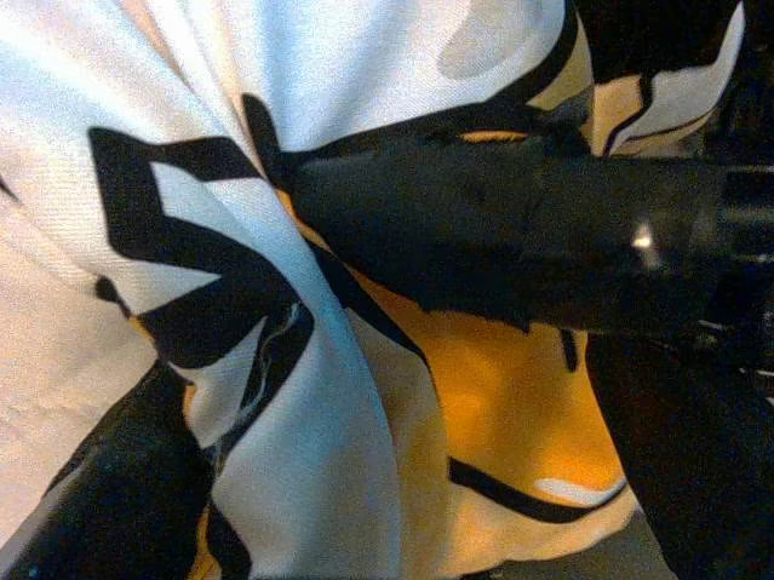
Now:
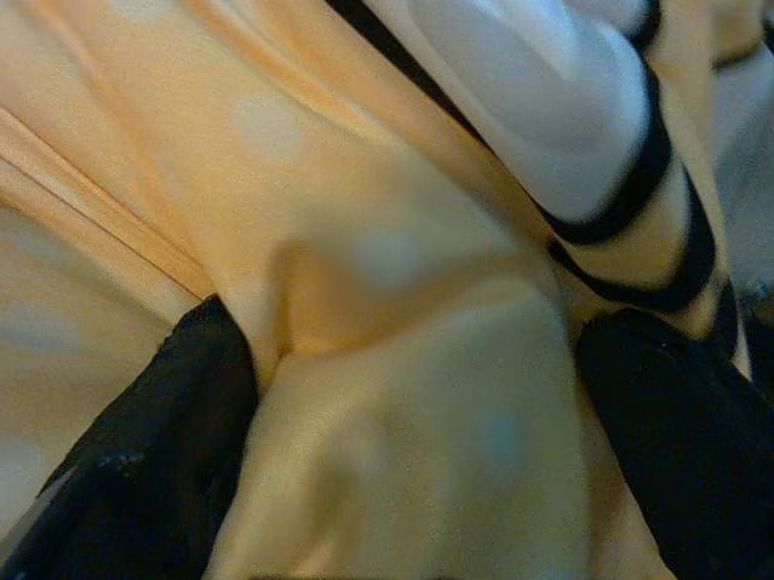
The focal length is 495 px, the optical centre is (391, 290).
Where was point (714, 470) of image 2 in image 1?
on the gripper
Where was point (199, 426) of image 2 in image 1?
on the gripper
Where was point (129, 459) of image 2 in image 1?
on the gripper
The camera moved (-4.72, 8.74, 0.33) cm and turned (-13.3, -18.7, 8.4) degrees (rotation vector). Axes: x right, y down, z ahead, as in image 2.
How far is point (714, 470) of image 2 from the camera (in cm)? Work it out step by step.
Same point in image 1: it moves with the camera, so can't triangulate
Estimated depth ≈ 6.5 cm
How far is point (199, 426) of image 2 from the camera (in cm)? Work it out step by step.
Same point in image 1: it moves with the camera, so can't triangulate
Estimated depth ≈ 6.6 cm
